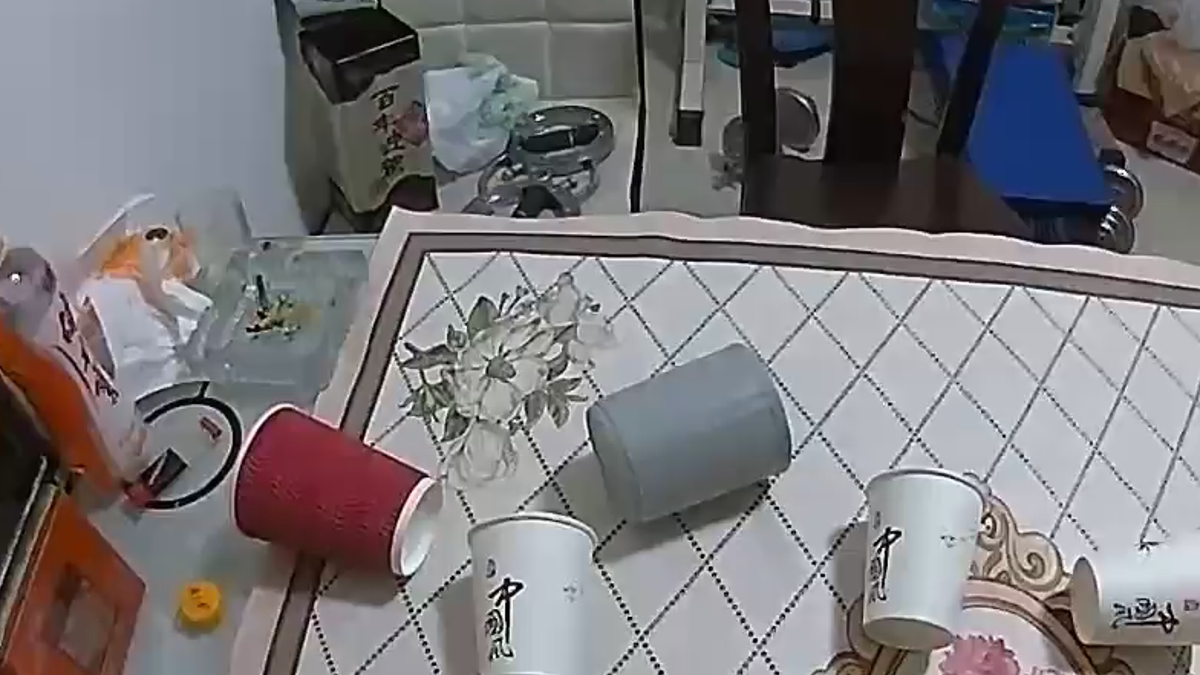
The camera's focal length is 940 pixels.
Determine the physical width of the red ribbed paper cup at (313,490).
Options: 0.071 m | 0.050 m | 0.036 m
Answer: 0.071 m
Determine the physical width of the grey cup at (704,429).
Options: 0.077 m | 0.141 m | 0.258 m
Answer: 0.077 m
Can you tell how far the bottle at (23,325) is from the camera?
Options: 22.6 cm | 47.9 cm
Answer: 47.9 cm
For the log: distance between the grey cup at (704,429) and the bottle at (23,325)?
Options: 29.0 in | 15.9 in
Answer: 15.9 in
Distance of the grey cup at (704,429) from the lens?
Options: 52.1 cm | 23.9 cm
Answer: 52.1 cm
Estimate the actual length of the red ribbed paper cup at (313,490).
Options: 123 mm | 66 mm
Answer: 123 mm
